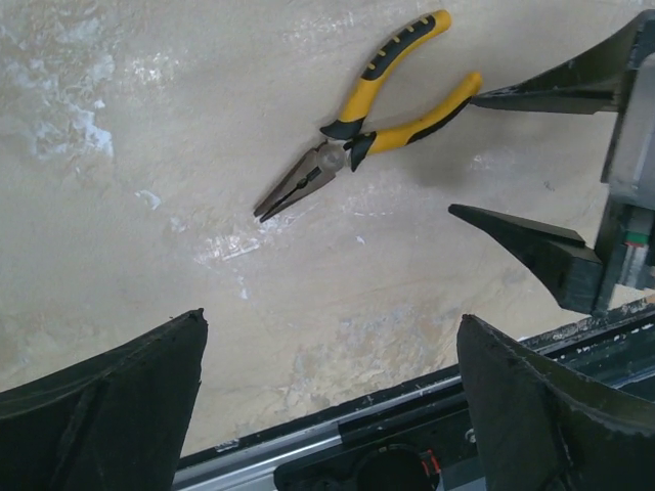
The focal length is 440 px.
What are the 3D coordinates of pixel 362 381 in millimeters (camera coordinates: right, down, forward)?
(30, 113, 364)

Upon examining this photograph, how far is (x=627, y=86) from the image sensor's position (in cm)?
16.6

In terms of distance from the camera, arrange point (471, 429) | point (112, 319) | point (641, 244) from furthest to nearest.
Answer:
point (471, 429)
point (112, 319)
point (641, 244)

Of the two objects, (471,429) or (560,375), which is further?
(471,429)

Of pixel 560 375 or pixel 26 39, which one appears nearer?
pixel 560 375

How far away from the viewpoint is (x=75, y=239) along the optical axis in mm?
275

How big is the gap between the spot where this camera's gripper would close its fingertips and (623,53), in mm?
151

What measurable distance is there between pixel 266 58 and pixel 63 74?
106 millimetres

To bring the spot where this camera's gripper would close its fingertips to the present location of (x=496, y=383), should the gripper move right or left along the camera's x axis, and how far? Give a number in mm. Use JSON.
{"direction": "right", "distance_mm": 40}

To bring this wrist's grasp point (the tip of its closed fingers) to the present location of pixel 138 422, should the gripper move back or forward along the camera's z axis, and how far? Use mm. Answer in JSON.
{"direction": "back", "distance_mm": 48}

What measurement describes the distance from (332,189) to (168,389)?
194 mm

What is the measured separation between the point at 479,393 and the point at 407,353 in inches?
9.78

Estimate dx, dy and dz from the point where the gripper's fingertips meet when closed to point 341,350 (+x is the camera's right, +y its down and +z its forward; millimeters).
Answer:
(10, 57, 199)

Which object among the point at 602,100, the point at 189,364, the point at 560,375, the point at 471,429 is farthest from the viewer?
the point at 471,429

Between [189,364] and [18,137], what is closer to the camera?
[189,364]

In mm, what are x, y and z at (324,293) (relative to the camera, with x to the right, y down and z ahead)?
(-1, 35, 322)

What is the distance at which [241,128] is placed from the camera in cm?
26.4

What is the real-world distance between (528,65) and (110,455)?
0.302 metres

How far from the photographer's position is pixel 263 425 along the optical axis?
0.365 metres

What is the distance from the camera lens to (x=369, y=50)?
25.8cm

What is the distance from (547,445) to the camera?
7.9cm

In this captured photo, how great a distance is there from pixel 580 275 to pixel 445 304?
18.3 cm

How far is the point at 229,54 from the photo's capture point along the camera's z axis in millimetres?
247

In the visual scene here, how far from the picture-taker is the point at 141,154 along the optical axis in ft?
0.858

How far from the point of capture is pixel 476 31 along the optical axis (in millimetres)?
264

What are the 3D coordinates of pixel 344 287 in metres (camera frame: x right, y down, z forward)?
(0.013, 0.031, 0.323)

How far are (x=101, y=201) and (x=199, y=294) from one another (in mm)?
84
